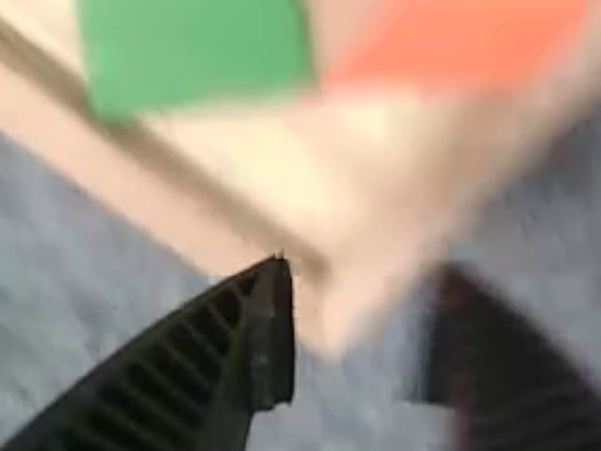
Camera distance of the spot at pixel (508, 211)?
18.1 cm.
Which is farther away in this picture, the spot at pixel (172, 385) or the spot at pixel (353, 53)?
The spot at pixel (353, 53).
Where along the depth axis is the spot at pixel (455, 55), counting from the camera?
16.1 cm.
